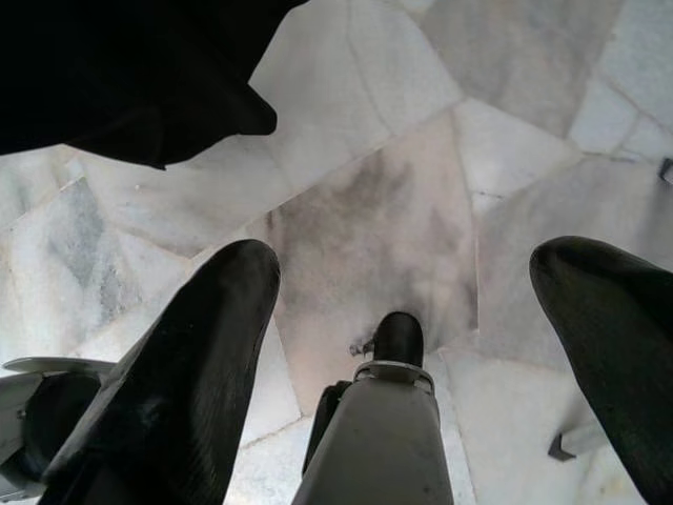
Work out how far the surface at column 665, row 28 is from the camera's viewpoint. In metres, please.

0.598 m

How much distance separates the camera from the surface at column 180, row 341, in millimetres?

62 mm

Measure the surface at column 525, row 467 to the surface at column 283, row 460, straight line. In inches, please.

13.8 in

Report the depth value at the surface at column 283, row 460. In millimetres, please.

646 mm

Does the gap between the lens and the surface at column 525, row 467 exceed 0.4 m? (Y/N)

Y

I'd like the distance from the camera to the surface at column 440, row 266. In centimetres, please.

62.3 cm

